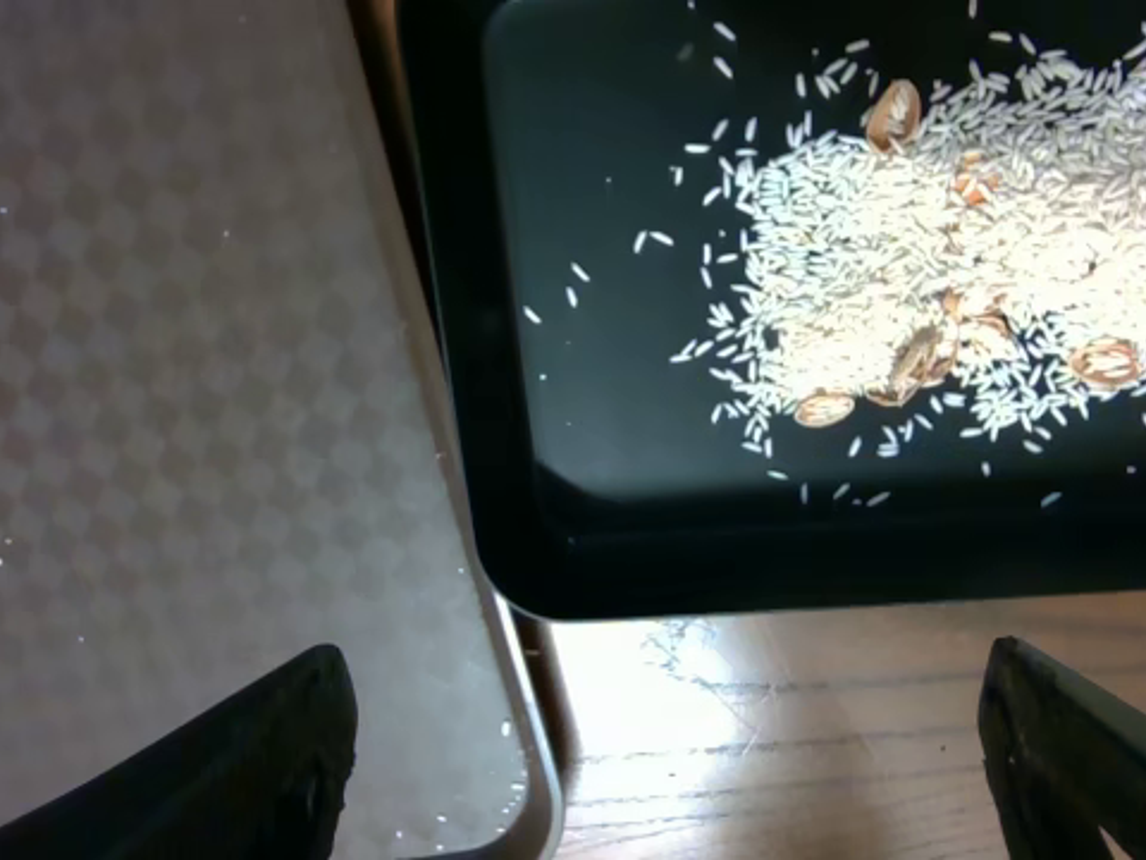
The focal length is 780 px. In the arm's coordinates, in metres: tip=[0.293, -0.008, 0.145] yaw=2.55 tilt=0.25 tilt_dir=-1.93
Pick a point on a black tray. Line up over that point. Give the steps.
Black tray: pixel (636, 517)
Spot straight below the gripper: (682, 446)
Gap right in the picture ≈ -0.015 m
Gap up in the picture ≈ -0.024 m
Picture right, in the arm's axes = (cos(yaw), sin(yaw)) = (cos(2.55), sin(2.55)) = (-0.830, 0.558)
Picture up, in the arm's axes = (-sin(yaw), cos(yaw)) = (-0.558, -0.830)
Move = gap right × picture right + gap up × picture up = -0.015 × (-0.830, 0.558) + (-0.024) × (-0.558, -0.830) = (0.026, 0.012) m
New position = tip + move = (0.293, -0.008) + (0.026, 0.012) = (0.319, 0.004) m
Length of the move = √(0.026² + 0.012²) = 0.029 m
Lined up already (within 0.02 m)? 0.029 ≥ 0.02, so no
